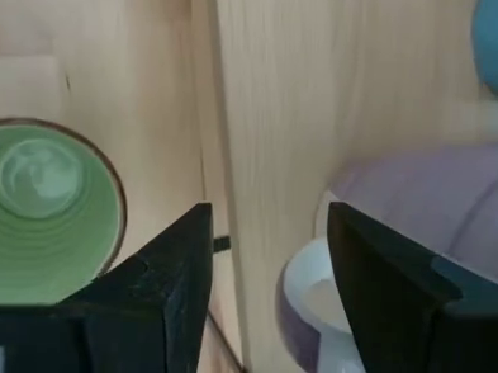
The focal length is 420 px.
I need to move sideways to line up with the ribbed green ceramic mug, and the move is 15.0 cm to the left.
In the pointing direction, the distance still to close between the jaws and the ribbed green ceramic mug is 13.1 cm.
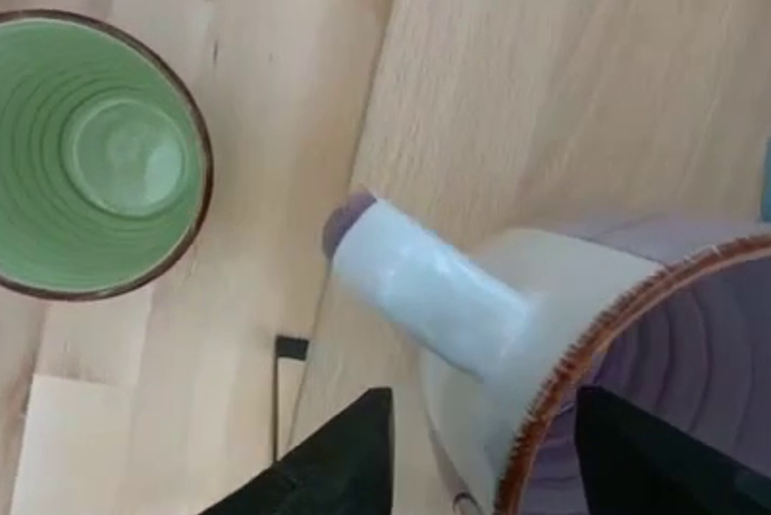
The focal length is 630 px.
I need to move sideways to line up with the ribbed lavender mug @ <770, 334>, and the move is 5.6 cm to the right.
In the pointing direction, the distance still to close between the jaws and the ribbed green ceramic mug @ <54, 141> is 17.3 cm.
